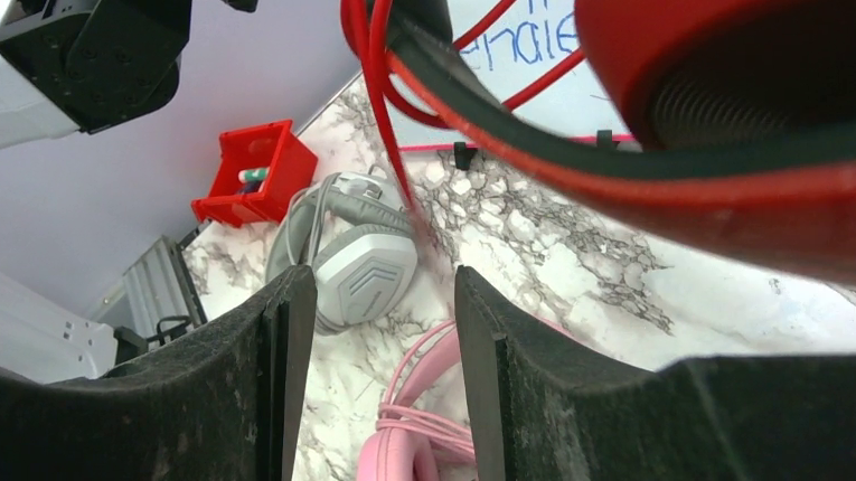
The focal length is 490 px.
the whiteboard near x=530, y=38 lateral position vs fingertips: Right: 0.133 m.
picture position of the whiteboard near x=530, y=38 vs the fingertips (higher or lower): Higher.
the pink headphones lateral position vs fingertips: Right: 0.020 m.
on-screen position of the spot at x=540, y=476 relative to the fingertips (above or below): Below.
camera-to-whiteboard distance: 0.467 m.
